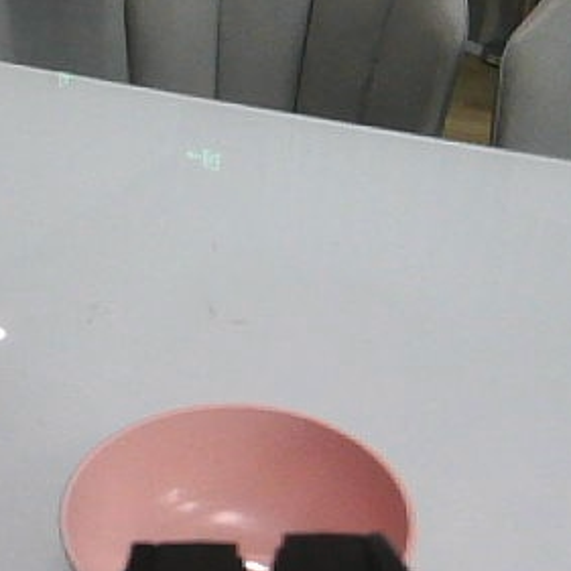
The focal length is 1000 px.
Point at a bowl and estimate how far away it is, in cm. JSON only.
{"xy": [244, 476], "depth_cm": 44.1}
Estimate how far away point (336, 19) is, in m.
1.374
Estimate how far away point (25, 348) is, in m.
0.579
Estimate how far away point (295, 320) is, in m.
0.621
